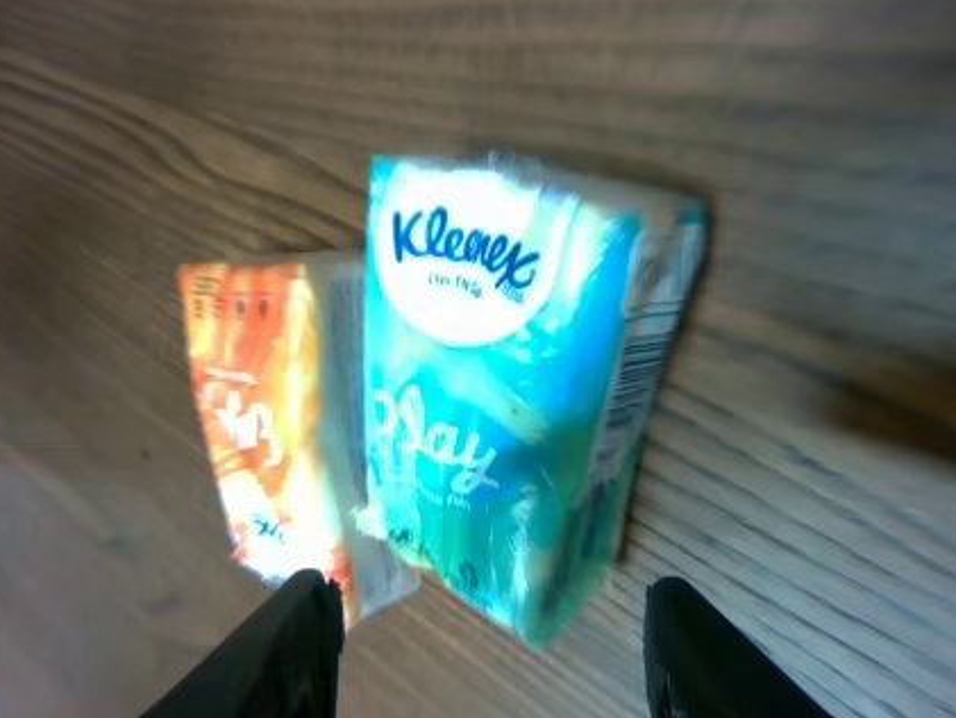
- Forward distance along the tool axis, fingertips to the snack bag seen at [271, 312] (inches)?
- 2.4 inches
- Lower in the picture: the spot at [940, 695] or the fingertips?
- The spot at [940, 695]
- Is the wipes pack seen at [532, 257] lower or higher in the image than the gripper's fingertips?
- Higher
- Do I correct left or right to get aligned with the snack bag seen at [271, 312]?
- Left
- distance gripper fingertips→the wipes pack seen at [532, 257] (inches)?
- 1.9 inches
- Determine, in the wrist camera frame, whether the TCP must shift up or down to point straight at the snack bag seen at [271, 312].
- Up
